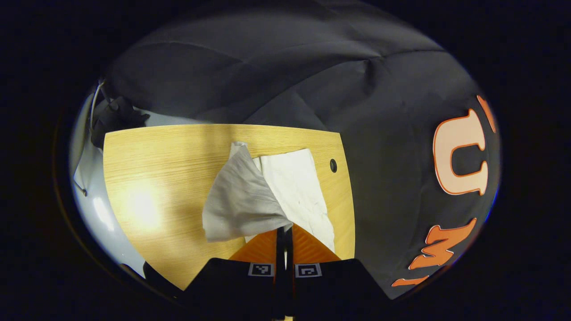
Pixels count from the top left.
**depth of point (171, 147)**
About 20.1 centimeters.

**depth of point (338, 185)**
About 54.2 centimeters.

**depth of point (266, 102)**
About 61.7 centimeters.

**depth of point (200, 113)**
About 63.3 centimeters.

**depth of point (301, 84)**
About 49.4 centimeters.

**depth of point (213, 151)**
About 26.3 centimeters.

